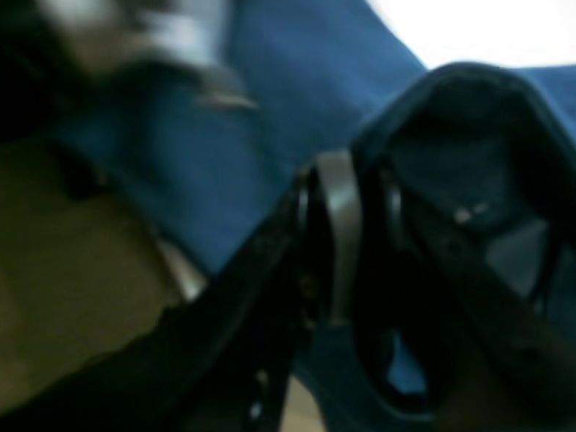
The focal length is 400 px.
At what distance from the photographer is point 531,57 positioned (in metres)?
0.23

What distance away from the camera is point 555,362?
0.161ft

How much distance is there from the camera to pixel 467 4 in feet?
0.75

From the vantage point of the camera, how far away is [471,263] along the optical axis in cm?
7.0

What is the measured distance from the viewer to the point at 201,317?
66mm

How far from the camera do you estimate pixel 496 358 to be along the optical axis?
5.1 centimetres

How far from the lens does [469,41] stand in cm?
22.5

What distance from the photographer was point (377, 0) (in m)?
0.23
